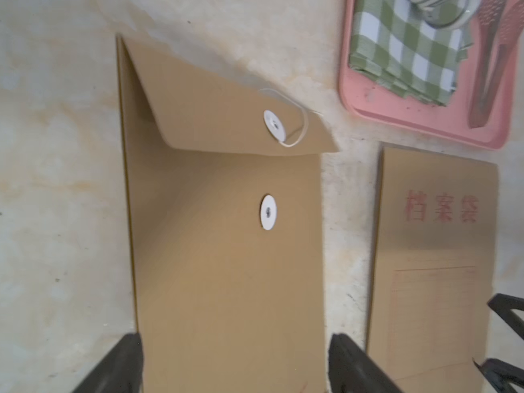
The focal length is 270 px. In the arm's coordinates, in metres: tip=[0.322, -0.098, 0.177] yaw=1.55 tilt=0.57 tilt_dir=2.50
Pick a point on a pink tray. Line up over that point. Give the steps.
Pink tray: pixel (366, 98)
Going straight down, the gripper lands at: (166, 247)
Error right in the image: about 0.228 m
Error up in the image: about 0.147 m
Image right, in the arm's axes = (cos(yaw), sin(yaw)) = (cos(1.55), sin(1.55)) = (0.021, 1.000)
Image up, in the arm's axes = (-sin(yaw), cos(yaw)) = (-1.000, 0.021)
Move = error right * image right + error up * image up = 0.228 * (0.021, 1.000) + 0.147 * (-1.000, 0.021) = (-0.142, 0.231) m
Target = tip + move = (0.322, -0.098) + (-0.142, 0.231) = (0.180, 0.133) m
Length of the move = sqrt((-0.142)^2 + 0.231^2) = 0.271 m
Lined up before moving (within 0.02 m)? 0.271 >= 0.02, so no
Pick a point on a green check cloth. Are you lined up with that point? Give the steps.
Green check cloth: pixel (409, 56)
Going straight down, the gripper lands at: (166, 247)
Error right in the image: about 0.279 m
Error up in the image: about 0.195 m
Image right, in the arm's axes = (cos(yaw), sin(yaw)) = (cos(1.55), sin(1.55)) = (0.021, 1.000)
Image up, in the arm's axes = (-sin(yaw), cos(yaw)) = (-1.000, 0.021)
Move = error right * image right + error up * image up = 0.279 * (0.021, 1.000) + 0.195 * (-1.000, 0.021) = (-0.189, 0.283) m
Target = tip + move = (0.322, -0.098) + (-0.189, 0.283) = (0.133, 0.185) m
Length of the move = sqrt((-0.189)^2 + 0.283^2) = 0.340 m
Lined up (within 0.02 m)? 0.340 >= 0.02, so no
